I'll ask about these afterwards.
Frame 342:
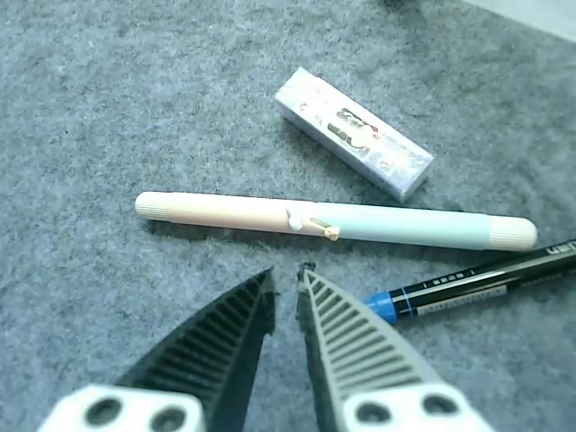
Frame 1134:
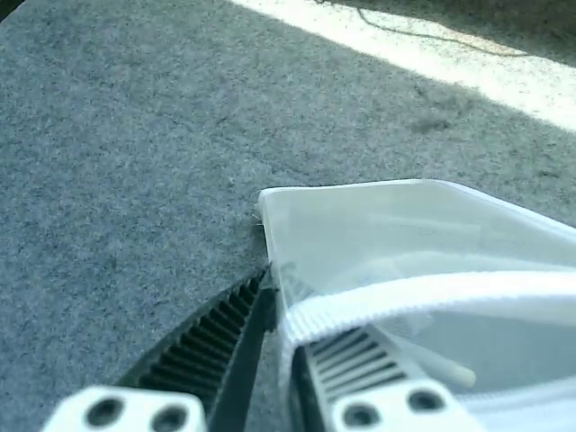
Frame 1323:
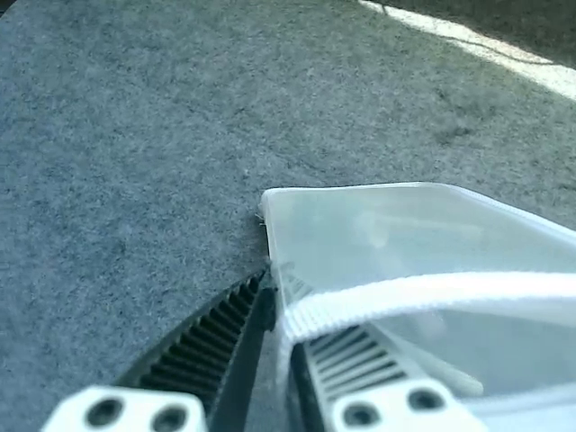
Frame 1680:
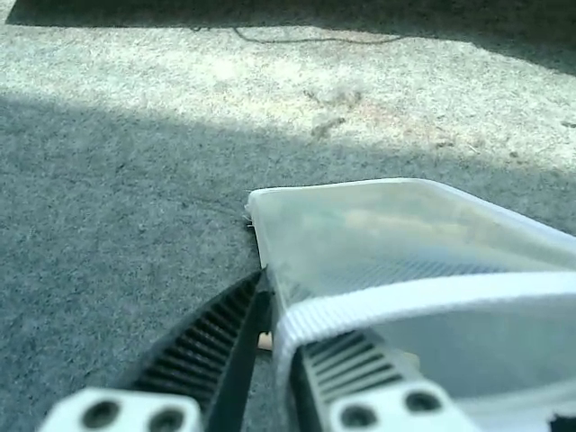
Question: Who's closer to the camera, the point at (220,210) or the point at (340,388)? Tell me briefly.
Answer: The point at (340,388) is nearer.

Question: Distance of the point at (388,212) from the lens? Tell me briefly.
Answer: Maybe 274 millimeters.

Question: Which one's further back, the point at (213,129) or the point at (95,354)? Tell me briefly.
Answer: The point at (213,129) is the farther one.

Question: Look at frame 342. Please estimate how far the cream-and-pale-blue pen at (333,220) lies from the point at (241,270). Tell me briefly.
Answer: The distance is about 43 millimeters.

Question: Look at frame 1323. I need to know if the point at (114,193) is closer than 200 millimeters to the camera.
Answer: no

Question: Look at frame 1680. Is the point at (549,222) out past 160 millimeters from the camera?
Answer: yes

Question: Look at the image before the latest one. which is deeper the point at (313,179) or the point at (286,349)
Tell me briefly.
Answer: Farther: the point at (313,179)

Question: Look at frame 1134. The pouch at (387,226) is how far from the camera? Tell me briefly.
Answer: About 282 millimeters from the camera.

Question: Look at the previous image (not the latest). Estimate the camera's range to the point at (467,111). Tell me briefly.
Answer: I'd say 335 millimeters.

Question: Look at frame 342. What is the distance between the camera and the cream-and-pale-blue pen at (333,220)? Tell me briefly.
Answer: It's about 147 millimeters away.

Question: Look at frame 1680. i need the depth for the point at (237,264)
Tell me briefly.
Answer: About 292 millimeters from the camera.

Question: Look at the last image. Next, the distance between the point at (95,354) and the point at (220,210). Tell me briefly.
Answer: Somewhere around 131 millimeters.

